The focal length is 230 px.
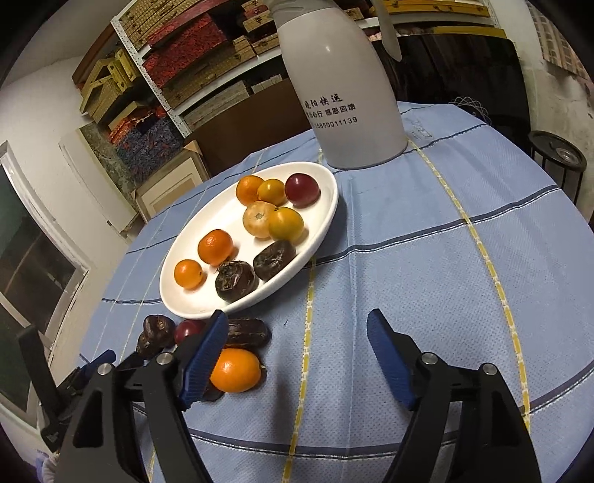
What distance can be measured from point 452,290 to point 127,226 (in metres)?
1.68

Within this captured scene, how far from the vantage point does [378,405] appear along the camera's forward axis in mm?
112

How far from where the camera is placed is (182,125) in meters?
1.00

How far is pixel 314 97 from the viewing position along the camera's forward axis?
0.24 meters

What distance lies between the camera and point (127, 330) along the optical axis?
293 millimetres

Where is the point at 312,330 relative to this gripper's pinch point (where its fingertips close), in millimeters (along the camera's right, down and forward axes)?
(10, 24, 42)

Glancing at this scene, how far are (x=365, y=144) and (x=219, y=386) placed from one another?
12.40 inches

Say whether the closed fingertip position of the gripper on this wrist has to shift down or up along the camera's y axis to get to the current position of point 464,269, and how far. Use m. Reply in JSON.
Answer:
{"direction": "up", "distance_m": 0.024}

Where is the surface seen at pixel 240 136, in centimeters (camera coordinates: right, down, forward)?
(-29.0, -58.9, 101.6)

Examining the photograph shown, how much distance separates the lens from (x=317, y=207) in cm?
26.0

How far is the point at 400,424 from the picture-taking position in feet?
0.32

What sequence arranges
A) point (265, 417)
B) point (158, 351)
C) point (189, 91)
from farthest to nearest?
1. point (189, 91)
2. point (158, 351)
3. point (265, 417)

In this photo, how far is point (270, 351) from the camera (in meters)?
0.17

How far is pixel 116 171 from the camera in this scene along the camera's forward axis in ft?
3.76

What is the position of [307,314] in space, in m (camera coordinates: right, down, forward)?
(0.008, 0.050, 0.184)

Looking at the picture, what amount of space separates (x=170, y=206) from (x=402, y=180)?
65.6 cm

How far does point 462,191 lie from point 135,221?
5.620 feet

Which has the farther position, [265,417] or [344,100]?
[344,100]

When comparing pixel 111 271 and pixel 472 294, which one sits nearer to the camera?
pixel 472 294

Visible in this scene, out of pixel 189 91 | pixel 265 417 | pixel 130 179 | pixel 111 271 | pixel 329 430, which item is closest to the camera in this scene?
pixel 329 430

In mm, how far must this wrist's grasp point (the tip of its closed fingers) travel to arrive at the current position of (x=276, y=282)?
50

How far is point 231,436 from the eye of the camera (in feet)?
0.43

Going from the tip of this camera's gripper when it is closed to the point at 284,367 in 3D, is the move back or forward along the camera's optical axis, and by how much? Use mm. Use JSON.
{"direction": "forward", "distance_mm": 29}

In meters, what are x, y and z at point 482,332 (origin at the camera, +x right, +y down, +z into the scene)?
(0.121, 0.052, 0.108)

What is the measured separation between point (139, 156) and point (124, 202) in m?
0.33

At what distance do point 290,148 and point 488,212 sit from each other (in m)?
0.41

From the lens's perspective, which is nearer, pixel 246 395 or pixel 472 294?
pixel 472 294
